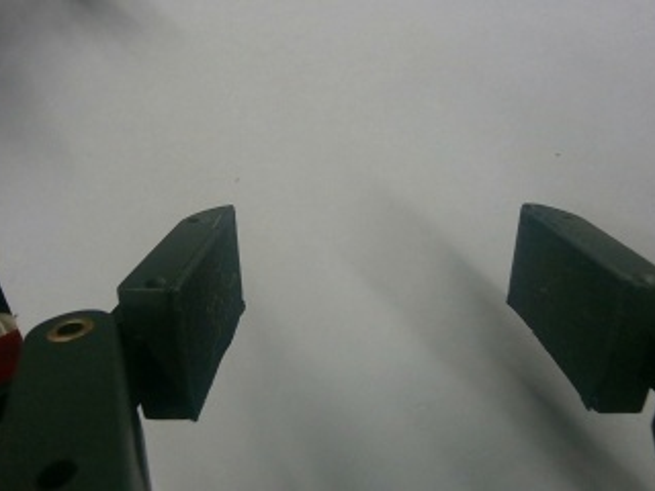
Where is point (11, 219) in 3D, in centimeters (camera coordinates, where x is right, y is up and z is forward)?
(-15.8, 1.3, 22.7)

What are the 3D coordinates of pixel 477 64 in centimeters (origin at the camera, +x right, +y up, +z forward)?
(5.5, 6.7, 16.1)

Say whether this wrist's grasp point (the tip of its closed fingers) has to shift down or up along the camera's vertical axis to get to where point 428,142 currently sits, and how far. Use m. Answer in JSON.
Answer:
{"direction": "up", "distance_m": 0.043}

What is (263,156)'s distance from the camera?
0.181m

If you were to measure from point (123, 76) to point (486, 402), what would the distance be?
0.233 meters

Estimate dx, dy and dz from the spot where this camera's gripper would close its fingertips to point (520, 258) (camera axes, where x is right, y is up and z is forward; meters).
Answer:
(0.030, 0.003, -0.015)

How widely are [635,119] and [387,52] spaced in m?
0.093

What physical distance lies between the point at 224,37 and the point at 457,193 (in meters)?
0.147

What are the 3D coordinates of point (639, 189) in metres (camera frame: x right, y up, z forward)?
(0.090, 0.016, 0.124)

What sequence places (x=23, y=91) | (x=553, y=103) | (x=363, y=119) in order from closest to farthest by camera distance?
1. (x=553, y=103)
2. (x=363, y=119)
3. (x=23, y=91)

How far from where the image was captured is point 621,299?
68 mm

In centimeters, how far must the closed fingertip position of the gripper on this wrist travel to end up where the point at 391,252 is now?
3.4

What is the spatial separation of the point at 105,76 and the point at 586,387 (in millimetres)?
263

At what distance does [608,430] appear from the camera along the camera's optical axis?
10.6 cm

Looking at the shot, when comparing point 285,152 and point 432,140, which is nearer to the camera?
point 432,140

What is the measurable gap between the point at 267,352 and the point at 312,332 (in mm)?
17

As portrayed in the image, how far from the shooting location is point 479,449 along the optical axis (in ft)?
0.376

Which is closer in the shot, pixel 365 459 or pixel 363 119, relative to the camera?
pixel 365 459

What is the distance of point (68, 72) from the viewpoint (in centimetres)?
26.0

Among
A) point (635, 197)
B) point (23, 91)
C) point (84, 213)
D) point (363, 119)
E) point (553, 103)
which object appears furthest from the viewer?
point (23, 91)

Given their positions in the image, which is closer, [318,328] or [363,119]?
[318,328]

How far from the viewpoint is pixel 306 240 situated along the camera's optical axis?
159 millimetres

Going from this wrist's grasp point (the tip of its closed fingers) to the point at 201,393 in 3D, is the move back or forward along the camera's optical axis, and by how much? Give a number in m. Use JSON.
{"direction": "back", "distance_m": 0.032}

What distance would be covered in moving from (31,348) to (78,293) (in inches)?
5.49

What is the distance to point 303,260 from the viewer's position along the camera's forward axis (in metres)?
0.156

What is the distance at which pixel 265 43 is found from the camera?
8.16 inches

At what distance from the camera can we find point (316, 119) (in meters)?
0.178
